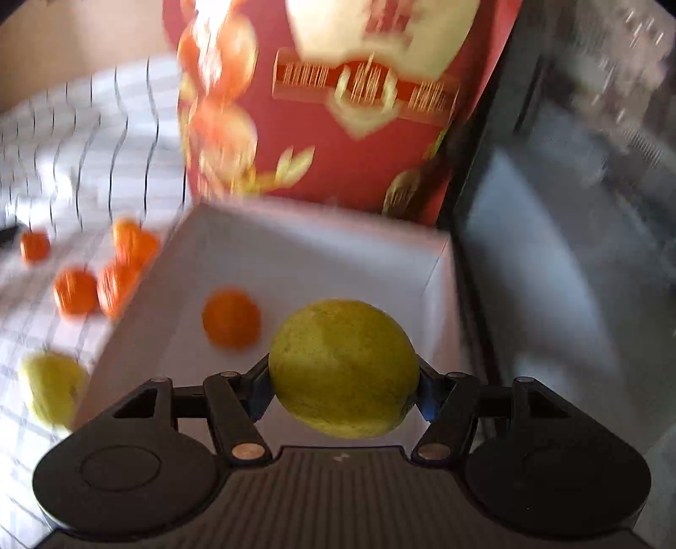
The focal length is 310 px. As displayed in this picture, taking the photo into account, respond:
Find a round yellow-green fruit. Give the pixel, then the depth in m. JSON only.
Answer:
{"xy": [344, 367], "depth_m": 0.102}

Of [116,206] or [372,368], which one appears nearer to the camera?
[372,368]

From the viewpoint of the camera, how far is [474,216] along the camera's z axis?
0.26 meters

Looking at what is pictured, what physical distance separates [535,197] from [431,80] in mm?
99

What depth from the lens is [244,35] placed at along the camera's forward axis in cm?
15.1

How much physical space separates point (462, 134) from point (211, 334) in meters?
0.23

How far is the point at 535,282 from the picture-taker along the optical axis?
0.548 ft

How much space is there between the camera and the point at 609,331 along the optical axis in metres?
0.11

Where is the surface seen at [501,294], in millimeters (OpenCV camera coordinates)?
(115, 8, 205)

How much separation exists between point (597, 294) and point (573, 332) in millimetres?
23

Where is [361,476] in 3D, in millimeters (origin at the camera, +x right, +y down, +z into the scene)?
(4, 35, 49)

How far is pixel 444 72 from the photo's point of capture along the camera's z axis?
0.496 feet

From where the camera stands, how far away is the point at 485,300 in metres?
0.23

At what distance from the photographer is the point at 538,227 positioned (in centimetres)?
16.5

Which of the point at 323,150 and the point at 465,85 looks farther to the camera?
the point at 323,150

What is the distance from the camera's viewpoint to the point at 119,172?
276mm

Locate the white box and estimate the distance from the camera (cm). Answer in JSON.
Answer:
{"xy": [296, 254], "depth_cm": 24.5}

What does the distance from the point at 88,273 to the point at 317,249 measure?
20.2cm

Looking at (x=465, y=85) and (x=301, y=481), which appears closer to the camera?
(x=301, y=481)
